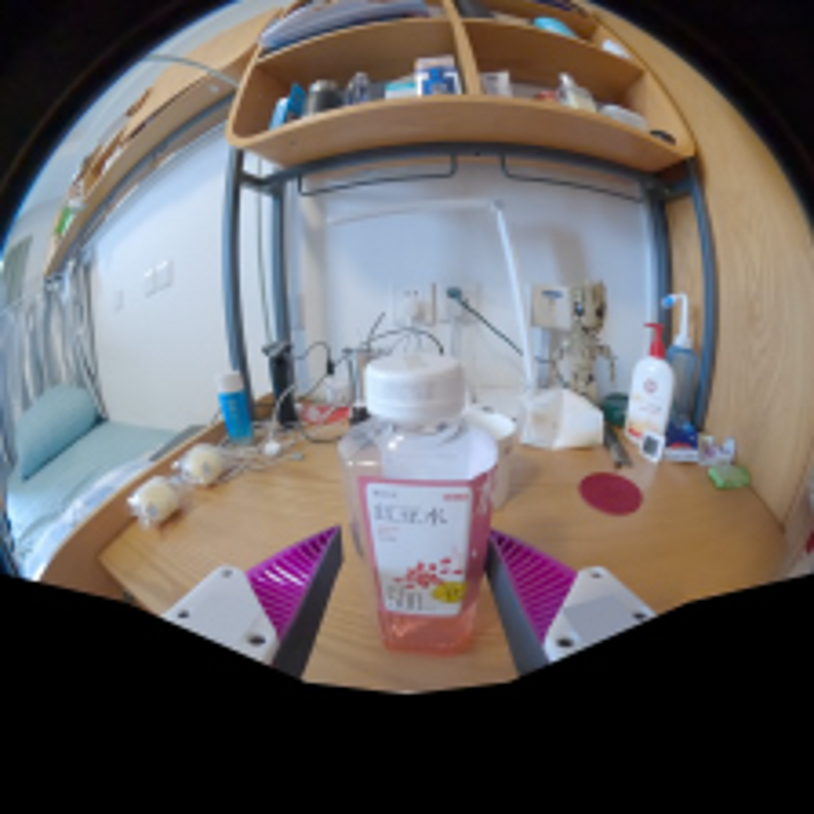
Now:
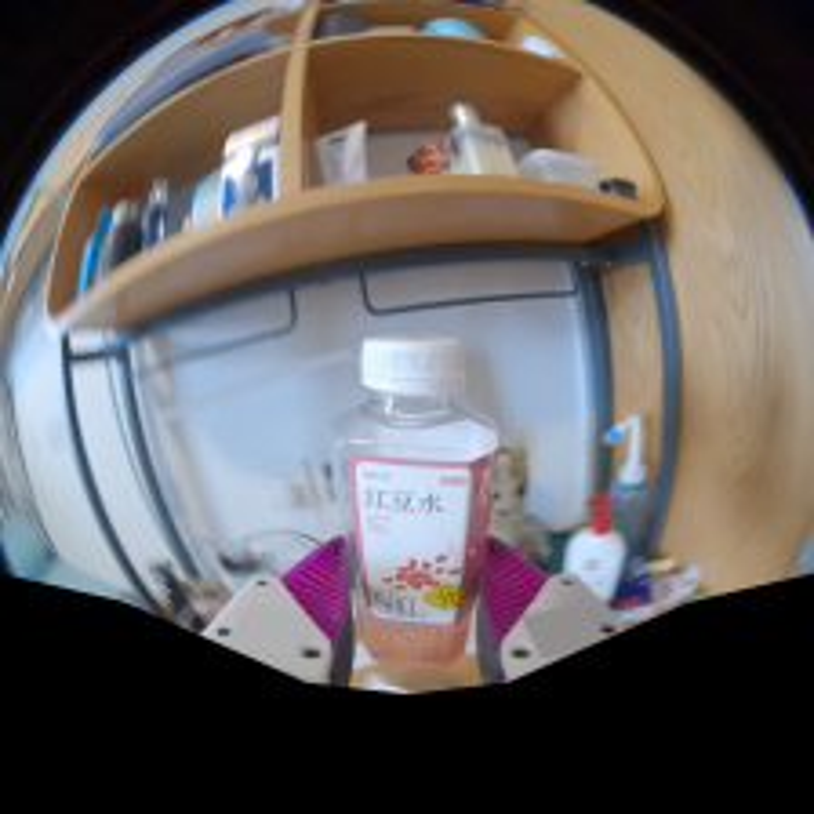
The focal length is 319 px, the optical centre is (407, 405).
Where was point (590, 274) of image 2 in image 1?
[657, 200]
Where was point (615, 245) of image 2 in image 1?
[671, 182]
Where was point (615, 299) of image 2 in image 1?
[675, 222]
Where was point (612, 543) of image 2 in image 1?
[665, 368]
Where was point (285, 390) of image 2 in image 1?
[427, 228]
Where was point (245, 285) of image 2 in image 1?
[419, 144]
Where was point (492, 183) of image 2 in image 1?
[583, 114]
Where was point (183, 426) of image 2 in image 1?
[327, 250]
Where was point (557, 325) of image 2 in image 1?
[633, 232]
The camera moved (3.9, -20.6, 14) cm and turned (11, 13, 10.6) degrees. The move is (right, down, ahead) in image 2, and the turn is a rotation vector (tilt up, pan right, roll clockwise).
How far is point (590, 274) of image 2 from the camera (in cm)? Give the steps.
In image 1: (657, 200)
Lens distortion: too large to triangulate
Depth by eye ~ 43.5 cm
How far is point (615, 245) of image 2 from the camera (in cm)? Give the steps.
In image 1: (671, 182)
Lens distortion: too large to triangulate
Depth by eye ~ 34.3 cm
